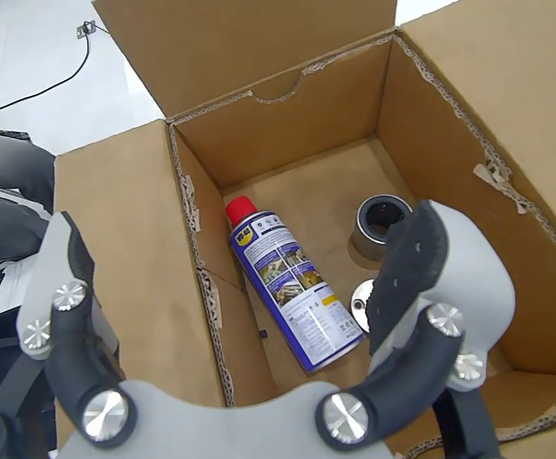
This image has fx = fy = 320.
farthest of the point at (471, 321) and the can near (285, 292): the can near (285, 292)
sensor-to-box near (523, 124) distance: 0.227 meters
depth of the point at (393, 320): 0.086 meters
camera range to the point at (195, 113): 0.292 meters
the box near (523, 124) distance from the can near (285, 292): 0.231 meters
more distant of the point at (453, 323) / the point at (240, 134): the point at (240, 134)
